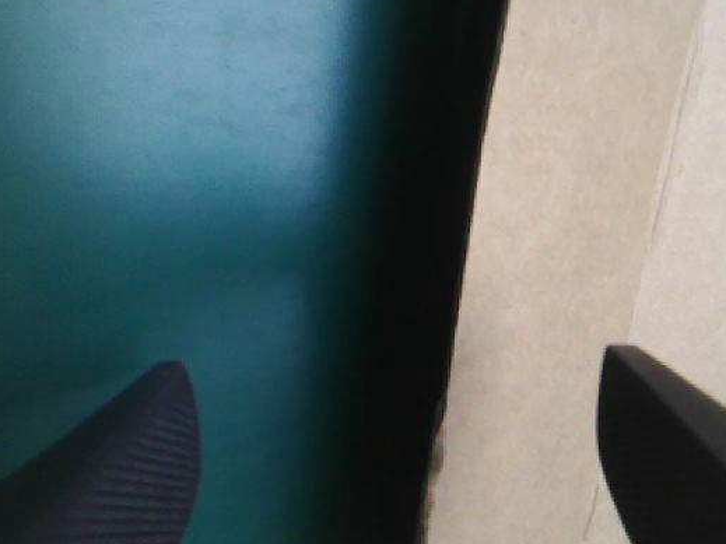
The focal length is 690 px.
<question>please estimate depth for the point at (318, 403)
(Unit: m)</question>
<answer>~0.175 m</answer>
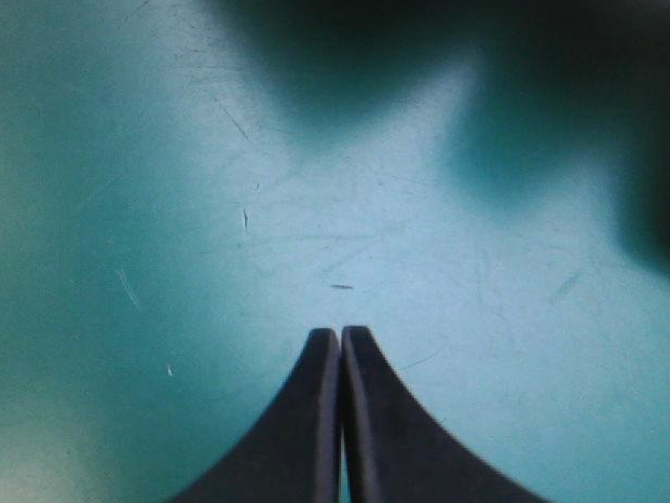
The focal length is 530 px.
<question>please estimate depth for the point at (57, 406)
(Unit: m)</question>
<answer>~0.205 m</answer>
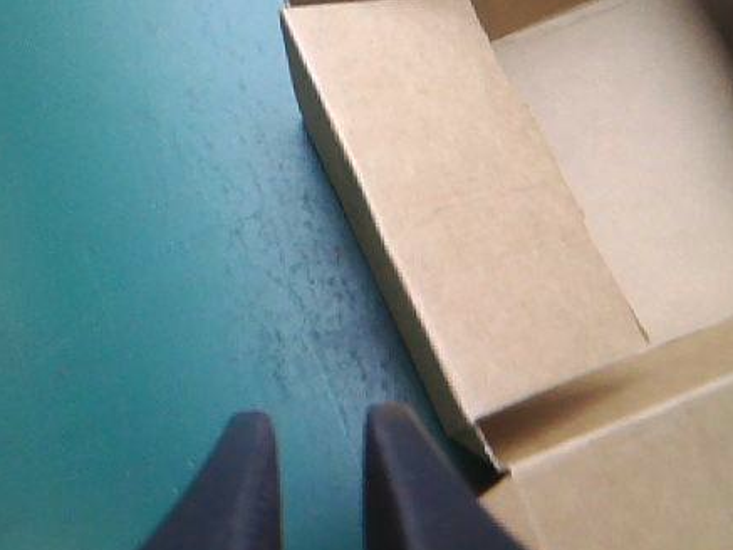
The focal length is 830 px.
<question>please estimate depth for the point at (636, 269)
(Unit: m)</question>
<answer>~0.414 m</answer>
